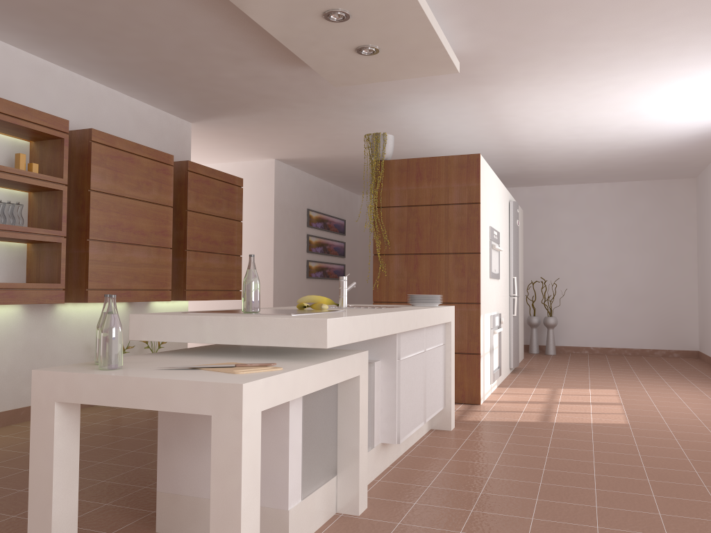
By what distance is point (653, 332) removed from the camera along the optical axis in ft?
28.5

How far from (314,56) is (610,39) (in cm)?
188

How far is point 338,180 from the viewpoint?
897cm

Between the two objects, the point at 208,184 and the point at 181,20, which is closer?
the point at 181,20

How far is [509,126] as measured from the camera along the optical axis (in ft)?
19.6

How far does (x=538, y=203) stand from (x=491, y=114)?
4.05m

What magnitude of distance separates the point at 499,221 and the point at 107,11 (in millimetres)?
3908

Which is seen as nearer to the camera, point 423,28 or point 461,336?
point 423,28

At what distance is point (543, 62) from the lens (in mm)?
4311

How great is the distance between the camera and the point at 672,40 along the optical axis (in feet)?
12.8

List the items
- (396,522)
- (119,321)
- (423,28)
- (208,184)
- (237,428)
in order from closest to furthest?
(237,428)
(119,321)
(396,522)
(423,28)
(208,184)

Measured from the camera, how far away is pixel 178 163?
530 centimetres

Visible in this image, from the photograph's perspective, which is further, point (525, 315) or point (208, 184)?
point (525, 315)

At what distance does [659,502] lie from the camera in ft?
8.59

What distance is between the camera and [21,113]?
3696 millimetres

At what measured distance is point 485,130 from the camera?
20.0ft

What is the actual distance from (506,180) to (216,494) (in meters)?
7.85

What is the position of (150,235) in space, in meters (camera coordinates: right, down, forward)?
(-1.59, -0.24, 4.79)

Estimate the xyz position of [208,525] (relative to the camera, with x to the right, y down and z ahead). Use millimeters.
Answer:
(-521, 918, 2186)

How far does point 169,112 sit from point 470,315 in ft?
10.6

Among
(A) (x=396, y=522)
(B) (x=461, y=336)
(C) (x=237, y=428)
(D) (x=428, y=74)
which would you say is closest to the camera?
(C) (x=237, y=428)

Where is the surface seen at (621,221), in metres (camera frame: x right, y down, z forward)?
(3.84, -0.65, 8.90)

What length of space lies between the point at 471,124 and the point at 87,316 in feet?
12.5
